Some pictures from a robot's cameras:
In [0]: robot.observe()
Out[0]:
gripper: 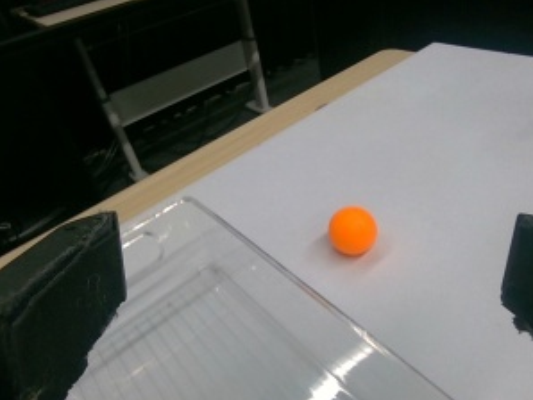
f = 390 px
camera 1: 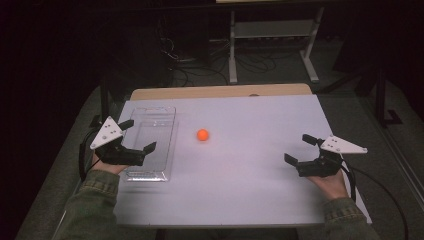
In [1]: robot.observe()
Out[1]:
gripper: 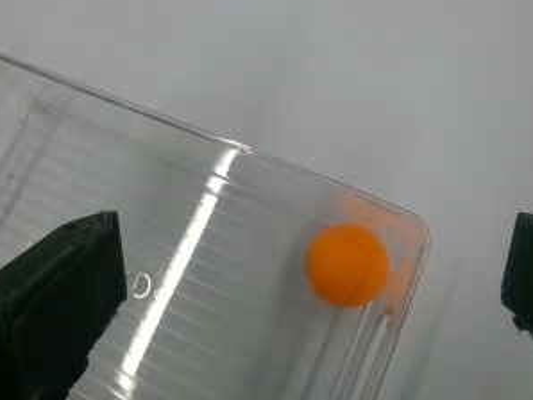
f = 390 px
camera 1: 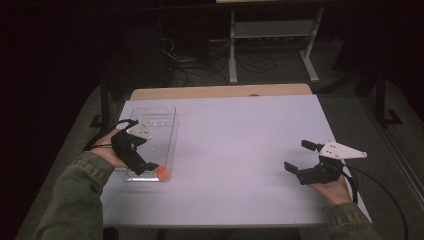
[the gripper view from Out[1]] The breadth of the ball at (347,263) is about 1.5in.
